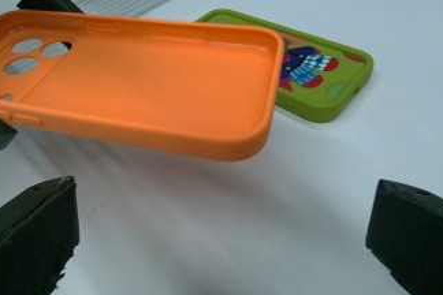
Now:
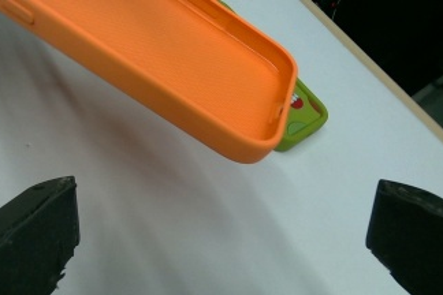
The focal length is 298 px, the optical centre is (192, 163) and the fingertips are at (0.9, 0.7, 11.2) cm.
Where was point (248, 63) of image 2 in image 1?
[234, 58]
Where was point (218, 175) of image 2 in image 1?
[265, 170]
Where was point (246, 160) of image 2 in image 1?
[244, 152]
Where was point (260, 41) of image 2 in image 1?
[240, 32]
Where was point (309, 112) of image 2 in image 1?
[349, 66]
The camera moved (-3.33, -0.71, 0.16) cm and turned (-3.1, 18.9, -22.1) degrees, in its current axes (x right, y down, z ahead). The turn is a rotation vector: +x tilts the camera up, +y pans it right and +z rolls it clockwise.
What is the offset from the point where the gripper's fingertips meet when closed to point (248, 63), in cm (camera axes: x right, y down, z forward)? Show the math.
In image 1: (234, 58)
Lens distortion: small
Without the rotation = (234, 58) rotated by (3.1, -18.9, 22.1) degrees = (177, 46)
Parallax in x = 177 - 248 = -71 px
Pixels from centre = 177 - 192 = -15 px
Depth = (focal length * move right - pixels from centre * move ahead) / parallax = (298 * (-3.33) - (-15) * 0.16) / (-71) = (-992.34 - (-2.4)) / (-71) = -989.94 / (-71) = 13.9 cm
Right of the camera = (x - centre x) * depth / focal length = (248 - 192) * 13.9 / 298 = 2.6 cm
Down from the camera = (y - centre y) * depth / focal length = (63 - 163) * 13.9 / 298 = -4.7 cm
From the fingertips = (right, down, depth) - fingertips = (2.6, -4.7, 13.9) - (0.9, 0.7, 11.2) = (1.7, -5.4, 2.7) cm
Between the fingers? no
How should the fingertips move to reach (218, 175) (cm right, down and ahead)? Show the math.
In image 1: (265, 170)
Lens distortion: small
Without the rotation = (265, 170) rotated by (3.1, -18.9, 22.1) degrees = (163, 162)
Parallax in x = 163 - 218 = -55 px
Pixels from centre = 163 - 192 = -29 px
Depth = (focal length * move right - pixels from centre * move ahead) / parallax = (298 * (-3.33) - (-29) * 0.16) / (-55) = (-992.34 - (-4.64)) / (-55) = -987.7 / (-55) = 18.0 cm
Right of the camera = (x - centre x) * depth / focal length = (218 - 192) * 18.0 / 298 = 1.6 cm
Down from the camera = (y - centre y) * depth / focal length = (175 - 163) * 18.0 / 298 = 0.7 cm
From the fingertips = (right, down, depth) - fingertips = (1.6, 0.7, 18.0) - (0.9, 0.7, 11.2) = (0.7, 0.0, 6.8) cm
Between the fingers? no
